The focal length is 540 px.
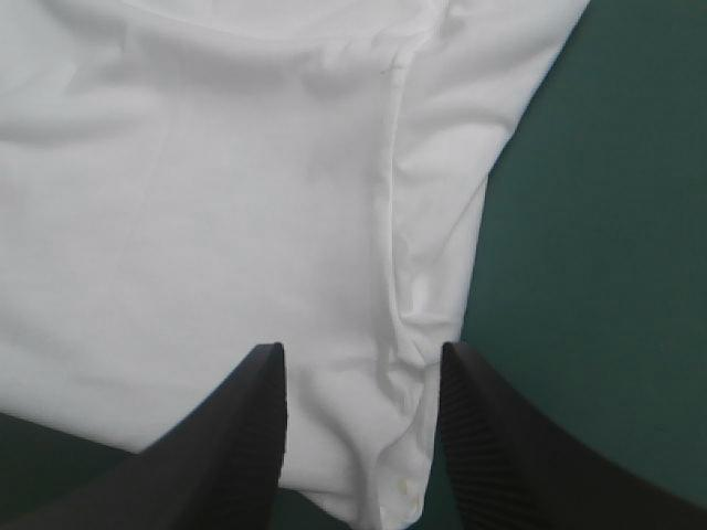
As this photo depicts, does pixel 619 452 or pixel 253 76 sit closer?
pixel 619 452

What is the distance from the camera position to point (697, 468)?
21.5 centimetres

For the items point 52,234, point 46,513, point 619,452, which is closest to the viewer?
point 46,513

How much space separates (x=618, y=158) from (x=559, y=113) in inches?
1.30

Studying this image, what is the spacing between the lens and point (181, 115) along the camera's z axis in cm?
28.0

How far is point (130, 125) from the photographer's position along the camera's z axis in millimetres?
283

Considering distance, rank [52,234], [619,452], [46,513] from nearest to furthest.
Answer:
1. [46,513]
2. [619,452]
3. [52,234]

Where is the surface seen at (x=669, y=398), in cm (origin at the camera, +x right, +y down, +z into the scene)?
(12.8, 6.4, 22.2)

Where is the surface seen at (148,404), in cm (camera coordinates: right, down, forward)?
(-9.2, 7.5, 24.7)

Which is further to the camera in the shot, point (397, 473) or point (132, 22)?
point (132, 22)

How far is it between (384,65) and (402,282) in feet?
0.361

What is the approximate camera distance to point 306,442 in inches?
9.20

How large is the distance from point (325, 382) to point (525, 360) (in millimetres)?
87

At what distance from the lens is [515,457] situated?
75 mm

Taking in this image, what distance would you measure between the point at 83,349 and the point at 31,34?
17.7 centimetres

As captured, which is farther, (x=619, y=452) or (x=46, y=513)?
(x=619, y=452)

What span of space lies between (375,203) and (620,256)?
110 millimetres

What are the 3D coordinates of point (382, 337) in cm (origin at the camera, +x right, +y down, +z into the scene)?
(1.3, 4.3, 23.7)

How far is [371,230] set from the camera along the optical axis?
255 mm

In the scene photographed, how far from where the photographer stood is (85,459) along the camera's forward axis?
251 millimetres

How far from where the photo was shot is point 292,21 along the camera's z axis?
282mm

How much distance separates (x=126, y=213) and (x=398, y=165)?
5.37 inches

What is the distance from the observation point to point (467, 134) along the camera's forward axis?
256 millimetres
